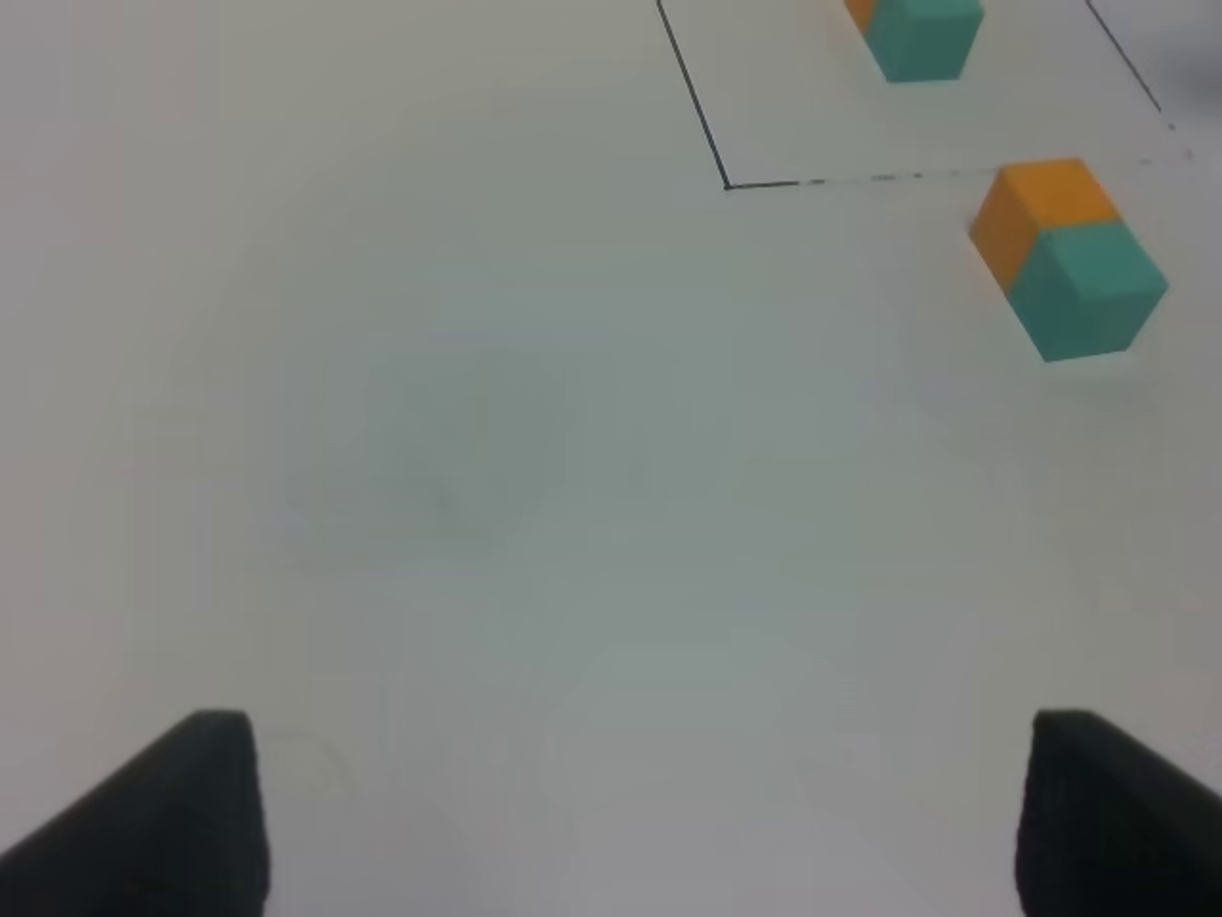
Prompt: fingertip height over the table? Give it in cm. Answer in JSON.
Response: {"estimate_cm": 22.7}

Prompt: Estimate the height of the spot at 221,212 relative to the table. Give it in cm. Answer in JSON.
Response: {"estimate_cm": 0.0}

